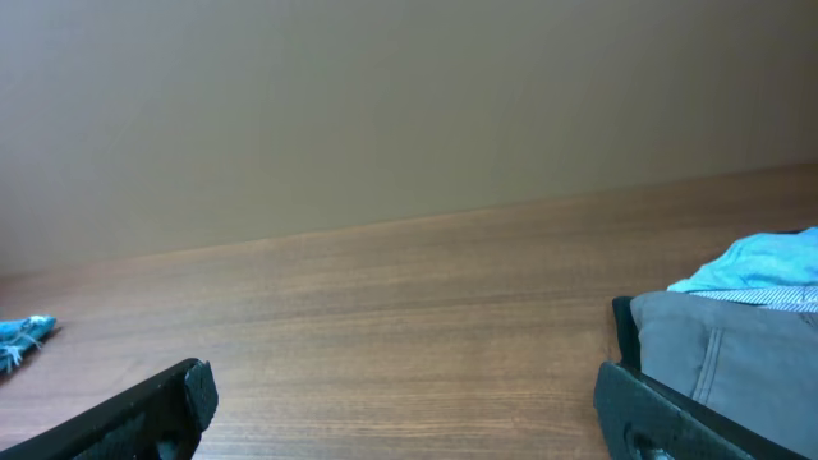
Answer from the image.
Query: How much further along its pointing direction must the tool tip go to reach the level of the blue cloth at 771,260?
Result: 9.3in.
Query: I need to center on the blue cloth at 771,260. Shift left or right?
Result: Right.
